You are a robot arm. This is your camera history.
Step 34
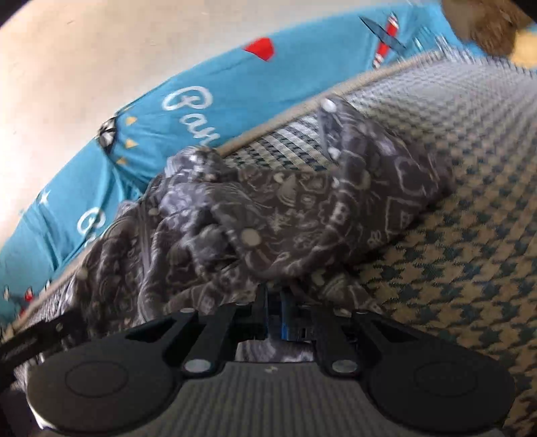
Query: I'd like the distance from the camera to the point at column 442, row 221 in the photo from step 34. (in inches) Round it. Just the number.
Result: 7
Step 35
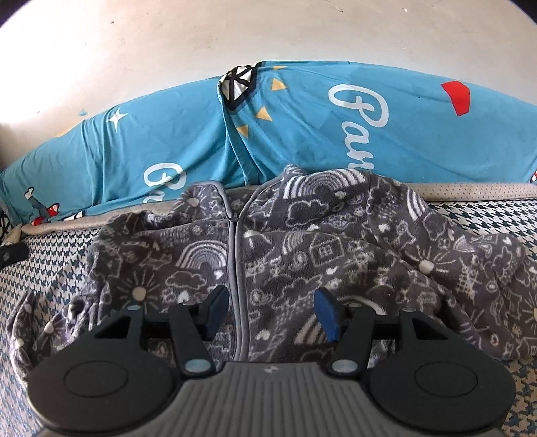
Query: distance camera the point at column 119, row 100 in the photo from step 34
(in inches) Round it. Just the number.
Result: 16
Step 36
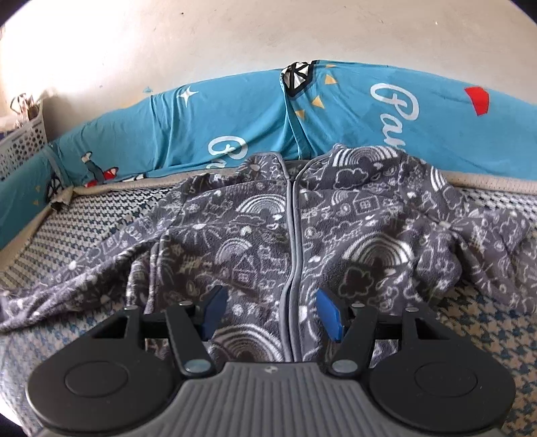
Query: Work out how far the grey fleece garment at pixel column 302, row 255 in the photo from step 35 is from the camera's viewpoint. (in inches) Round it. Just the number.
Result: 9
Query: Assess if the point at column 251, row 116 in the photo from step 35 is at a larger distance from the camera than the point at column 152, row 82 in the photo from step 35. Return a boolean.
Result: False
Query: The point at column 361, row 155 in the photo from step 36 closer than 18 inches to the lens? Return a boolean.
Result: True
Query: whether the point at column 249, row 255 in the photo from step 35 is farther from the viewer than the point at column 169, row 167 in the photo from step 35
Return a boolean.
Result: False
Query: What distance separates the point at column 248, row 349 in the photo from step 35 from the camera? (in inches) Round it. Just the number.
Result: 7
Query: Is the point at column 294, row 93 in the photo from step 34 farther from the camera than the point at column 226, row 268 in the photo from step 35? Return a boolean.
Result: True
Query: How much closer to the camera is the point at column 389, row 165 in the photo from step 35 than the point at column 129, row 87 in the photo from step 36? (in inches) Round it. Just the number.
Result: 6
